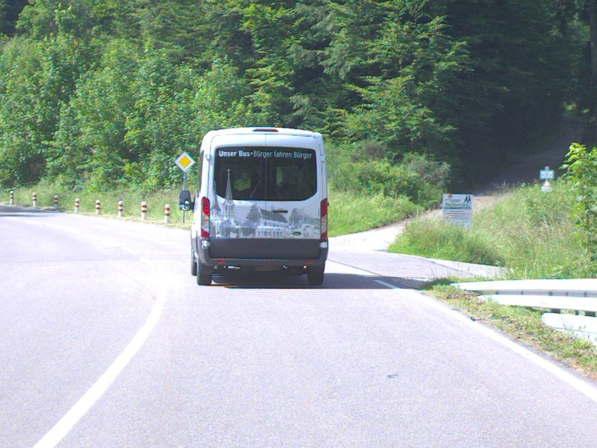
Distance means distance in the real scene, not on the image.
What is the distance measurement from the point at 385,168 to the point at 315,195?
5107 centimetres

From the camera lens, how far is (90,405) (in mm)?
12652

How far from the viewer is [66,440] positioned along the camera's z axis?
431 inches

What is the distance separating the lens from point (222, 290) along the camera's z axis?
26333 millimetres

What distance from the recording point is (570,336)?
17.8 metres

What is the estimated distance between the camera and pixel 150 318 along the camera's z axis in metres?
20.7

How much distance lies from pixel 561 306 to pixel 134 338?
15.8ft

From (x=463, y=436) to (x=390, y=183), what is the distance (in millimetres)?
66160

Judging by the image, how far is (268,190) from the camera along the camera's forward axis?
26900 mm

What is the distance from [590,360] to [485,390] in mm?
2446

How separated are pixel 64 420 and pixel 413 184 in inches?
2606

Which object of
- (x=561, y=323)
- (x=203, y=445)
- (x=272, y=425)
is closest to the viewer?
(x=203, y=445)

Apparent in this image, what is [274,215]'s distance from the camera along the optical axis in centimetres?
2697

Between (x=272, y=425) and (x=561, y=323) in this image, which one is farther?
(x=561, y=323)

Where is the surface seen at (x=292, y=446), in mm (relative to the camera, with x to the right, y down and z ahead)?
(-37, 1295, 10615)

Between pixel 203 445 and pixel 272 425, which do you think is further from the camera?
pixel 272 425

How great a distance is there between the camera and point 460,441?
10899 millimetres

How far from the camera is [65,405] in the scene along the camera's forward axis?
41.7 feet

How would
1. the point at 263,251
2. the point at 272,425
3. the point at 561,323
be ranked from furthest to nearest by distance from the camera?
the point at 263,251
the point at 561,323
the point at 272,425

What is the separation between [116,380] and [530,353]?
4314mm

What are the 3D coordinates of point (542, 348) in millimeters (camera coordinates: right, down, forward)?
(2309, 1171, 17006)

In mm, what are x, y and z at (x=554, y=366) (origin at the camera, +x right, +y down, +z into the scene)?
(2183, 1208, 15387)
